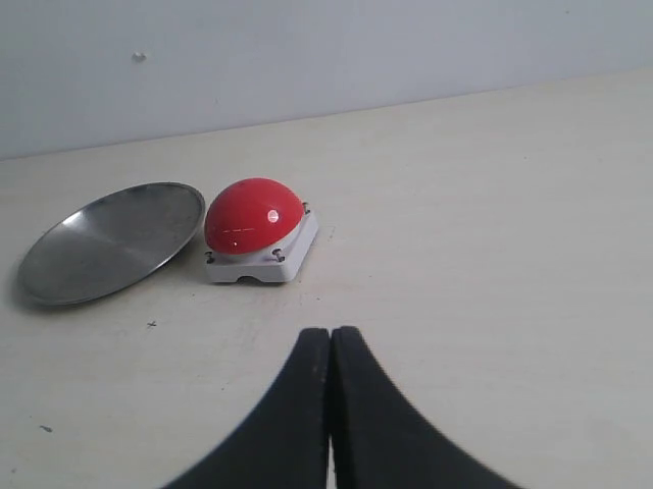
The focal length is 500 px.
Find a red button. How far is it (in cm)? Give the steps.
Location: (255, 213)
Edge pixels: (205, 229), (299, 198)
Apparent size = sqrt((299 - 205)**2 + (229 - 198)**2) = 99 px
Physical size ~ 9.0 cm
Distance from the camera = focal length * physical size / apparent size = 500 * 9.0 / 99 = 45.5 cm
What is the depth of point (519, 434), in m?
0.29
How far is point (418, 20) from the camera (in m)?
0.62
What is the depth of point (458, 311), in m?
0.37
